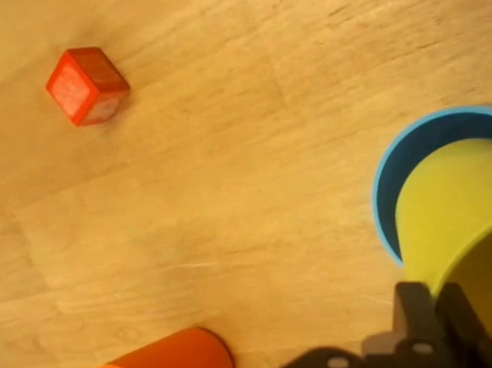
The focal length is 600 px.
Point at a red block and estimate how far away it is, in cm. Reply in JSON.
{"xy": [88, 88], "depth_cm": 38.9}
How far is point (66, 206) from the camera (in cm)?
48.2
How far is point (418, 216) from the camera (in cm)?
20.1
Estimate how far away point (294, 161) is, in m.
0.37
